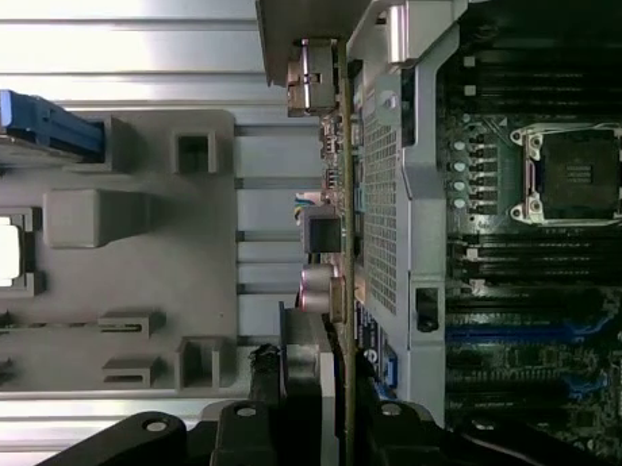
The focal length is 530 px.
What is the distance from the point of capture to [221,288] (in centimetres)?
39.6

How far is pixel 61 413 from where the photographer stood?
1.303 ft

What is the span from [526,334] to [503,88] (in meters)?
0.180

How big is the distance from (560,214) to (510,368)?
0.389 feet

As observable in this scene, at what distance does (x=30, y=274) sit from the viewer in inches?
14.66

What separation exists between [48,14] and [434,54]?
11.74 inches

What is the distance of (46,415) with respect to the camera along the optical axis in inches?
15.62

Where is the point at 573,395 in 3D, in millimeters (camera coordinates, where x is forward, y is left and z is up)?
(392, -188, -116)

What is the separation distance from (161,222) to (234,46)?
14.2 centimetres

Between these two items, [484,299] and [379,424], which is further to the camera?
[484,299]

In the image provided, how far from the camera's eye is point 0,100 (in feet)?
0.742

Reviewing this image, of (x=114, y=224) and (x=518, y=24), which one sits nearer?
(x=114, y=224)

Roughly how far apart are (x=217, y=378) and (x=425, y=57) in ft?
0.799

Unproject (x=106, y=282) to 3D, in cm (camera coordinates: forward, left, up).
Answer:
(38.9, 15.2, -3.7)

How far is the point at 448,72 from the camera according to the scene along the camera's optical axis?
0.380 metres

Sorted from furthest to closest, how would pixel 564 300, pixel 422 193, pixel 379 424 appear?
pixel 564 300, pixel 422 193, pixel 379 424

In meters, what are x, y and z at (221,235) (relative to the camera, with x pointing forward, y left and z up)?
(0.393, 0.067, -0.002)

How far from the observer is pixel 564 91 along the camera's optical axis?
1.274ft

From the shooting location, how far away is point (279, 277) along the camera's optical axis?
1.327ft

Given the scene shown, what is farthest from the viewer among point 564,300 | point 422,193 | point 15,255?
point 564,300

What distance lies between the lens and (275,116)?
0.396 meters

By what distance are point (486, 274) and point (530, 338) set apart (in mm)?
58
